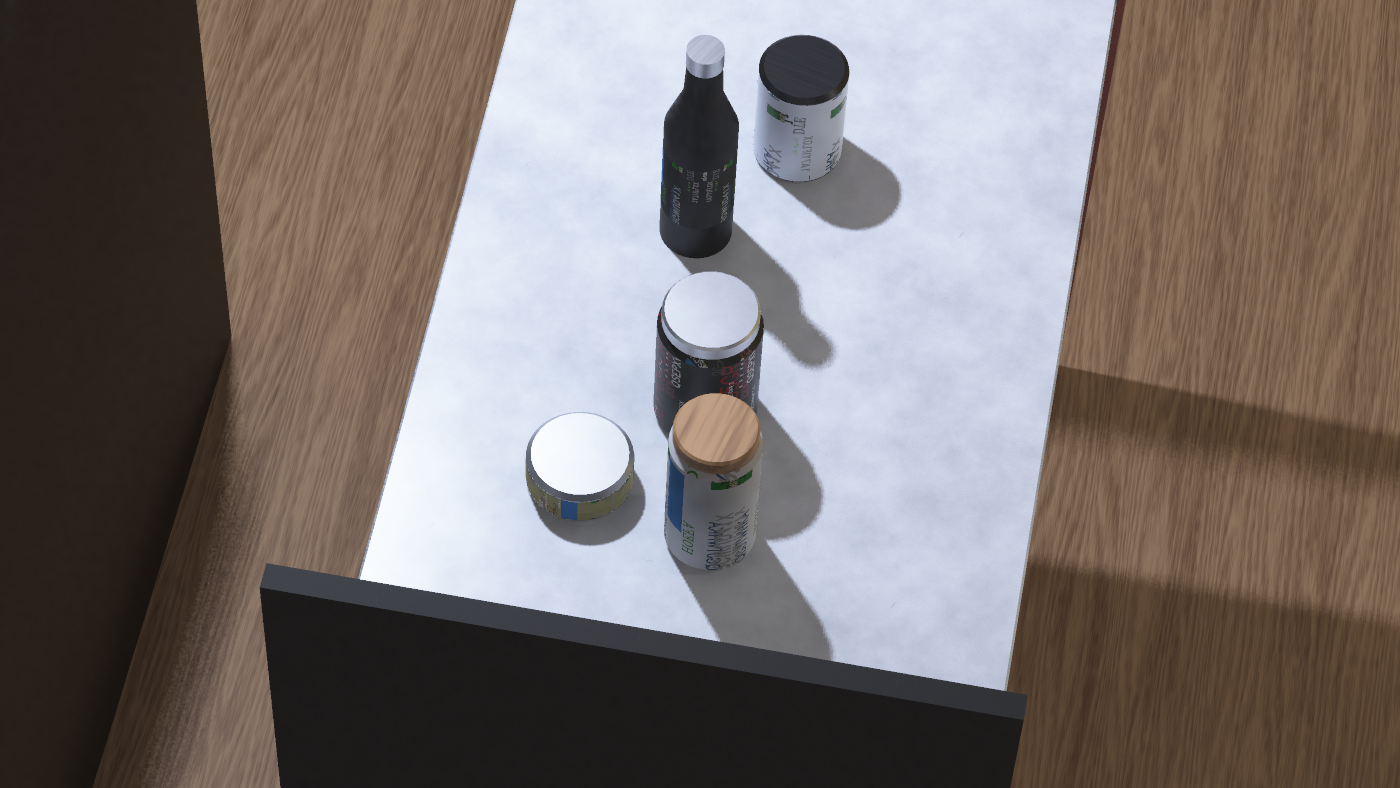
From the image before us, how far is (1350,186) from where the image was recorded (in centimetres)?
433.2

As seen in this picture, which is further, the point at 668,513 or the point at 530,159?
the point at 530,159

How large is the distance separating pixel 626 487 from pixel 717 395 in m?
0.145

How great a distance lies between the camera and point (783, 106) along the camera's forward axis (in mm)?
3277

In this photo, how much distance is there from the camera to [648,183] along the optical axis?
3352 millimetres

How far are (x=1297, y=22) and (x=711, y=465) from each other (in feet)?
5.421

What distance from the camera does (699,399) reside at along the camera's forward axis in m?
3.047

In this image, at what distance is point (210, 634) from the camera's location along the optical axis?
3964 mm

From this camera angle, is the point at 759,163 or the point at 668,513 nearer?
the point at 668,513

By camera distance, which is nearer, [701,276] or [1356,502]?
[701,276]

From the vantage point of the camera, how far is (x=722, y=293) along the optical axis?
3.123m

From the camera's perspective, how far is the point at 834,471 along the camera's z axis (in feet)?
10.478

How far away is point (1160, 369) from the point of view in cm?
418.6

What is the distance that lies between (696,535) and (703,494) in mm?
59

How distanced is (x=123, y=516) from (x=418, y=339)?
487 millimetres

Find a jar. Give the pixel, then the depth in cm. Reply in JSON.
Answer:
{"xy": [707, 343], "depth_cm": 309.5}

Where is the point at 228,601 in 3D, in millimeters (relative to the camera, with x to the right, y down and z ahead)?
(-466, 205, 3986)

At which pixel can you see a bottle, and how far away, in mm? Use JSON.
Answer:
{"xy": [699, 157], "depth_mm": 3200}

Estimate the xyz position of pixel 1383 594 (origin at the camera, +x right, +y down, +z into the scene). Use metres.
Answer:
(0.684, 0.201, 4.037)
